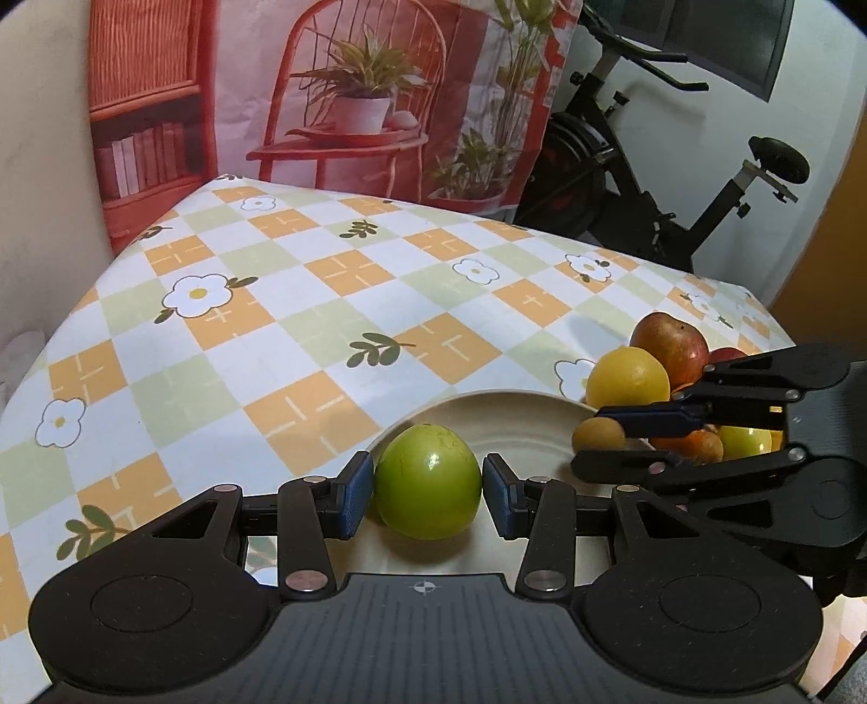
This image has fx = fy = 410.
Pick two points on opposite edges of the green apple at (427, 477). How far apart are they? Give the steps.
Physical span ≈ 4.5 cm
Opposite edges: (427, 424), (427, 539)
Span in the image = 539 - 424 = 115 px
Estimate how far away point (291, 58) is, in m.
0.53
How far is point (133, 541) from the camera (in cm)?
5.8
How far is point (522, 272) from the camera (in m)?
0.38
